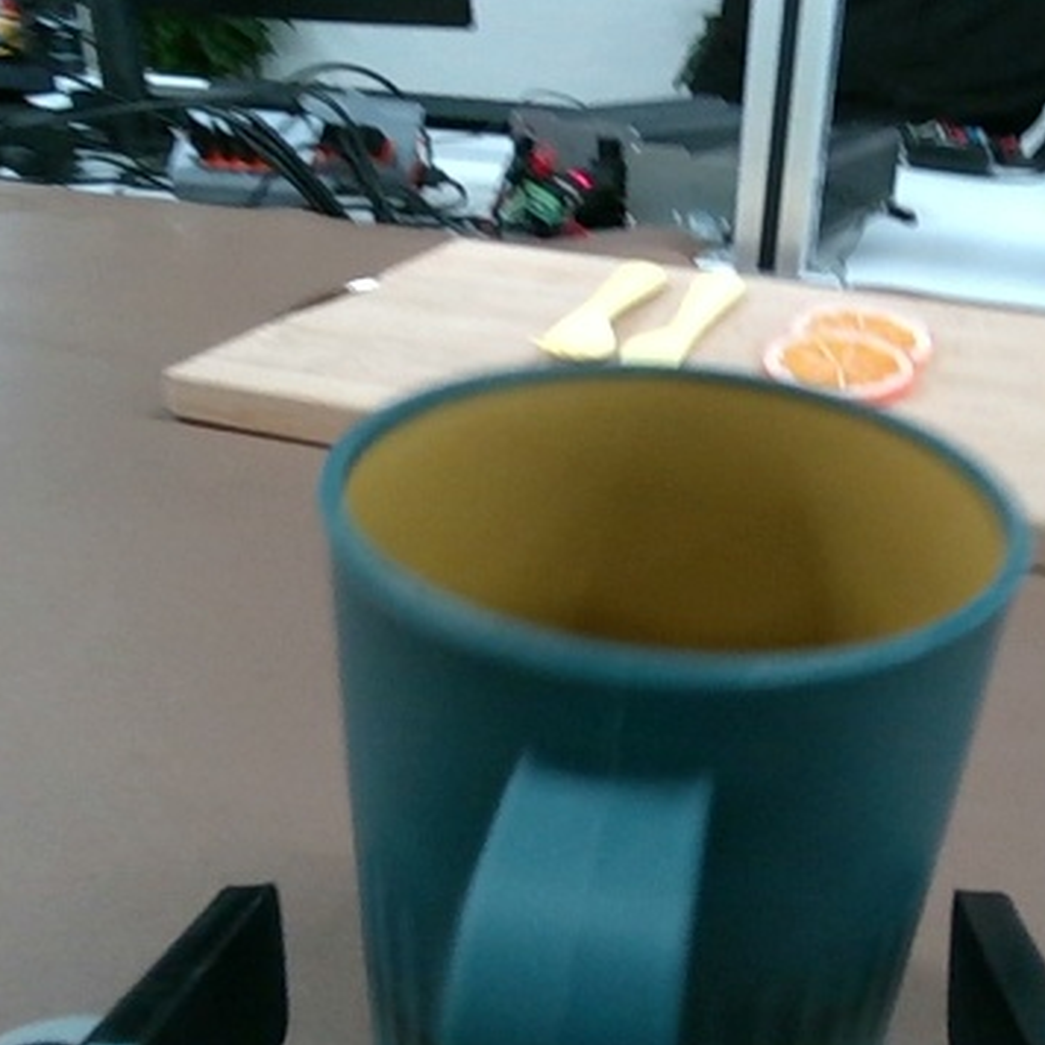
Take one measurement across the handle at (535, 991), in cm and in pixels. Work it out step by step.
True size ≈ 1.9 cm
Edge pixels: (448, 981), (681, 1010)
Size in the image = sqrt((681 - 448)^2 + (1010 - 981)^2) = 235 px
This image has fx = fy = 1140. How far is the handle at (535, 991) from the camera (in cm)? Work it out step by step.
Depth = focal length * true size / size in the image = 1140 * 1.9 / 235 = 9.2 cm
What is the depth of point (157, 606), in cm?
28.3
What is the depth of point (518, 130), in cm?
79.5
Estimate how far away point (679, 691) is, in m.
0.098
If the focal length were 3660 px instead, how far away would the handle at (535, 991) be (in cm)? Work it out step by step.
Depth = focal length * true size / size in the image = 3660 * 1.9 / 235 = 29.6 cm
